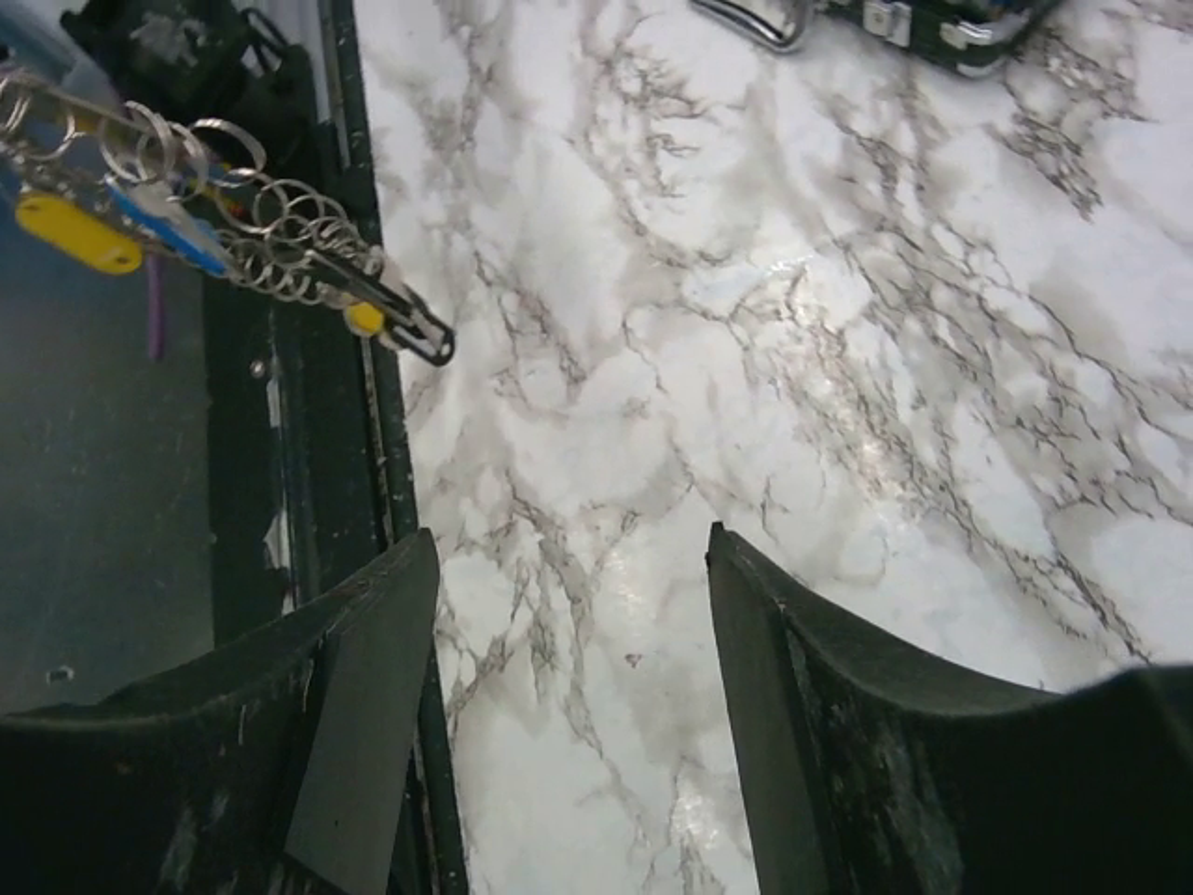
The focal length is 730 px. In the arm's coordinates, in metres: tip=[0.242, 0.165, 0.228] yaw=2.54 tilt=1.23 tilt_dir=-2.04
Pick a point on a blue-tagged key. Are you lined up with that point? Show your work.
Blue-tagged key: pixel (146, 204)
Spot straight below the gripper: (743, 635)
Offset right in the picture ~ -0.154 m
Offset up in the picture ~ 0.127 m
Picture right, in the arm's axes = (cos(yaw), sin(yaw)) = (cos(2.54), sin(2.54)) = (-0.824, 0.566)
Picture up, in the arm's axes = (-sin(yaw), cos(yaw)) = (-0.566, -0.824)
Move = offset right * picture right + offset up * picture up = -0.154 * (-0.824, 0.566) + 0.127 * (-0.566, -0.824) = (0.055, -0.192) m
New position = tip + move = (0.242, 0.165) + (0.055, -0.192) = (0.297, -0.027) m
Distance to move = sqrt(0.055**2 + (-0.192)**2) = 0.200 m
Lined up (within 0.02 m)? 0.200 >= 0.02, so no
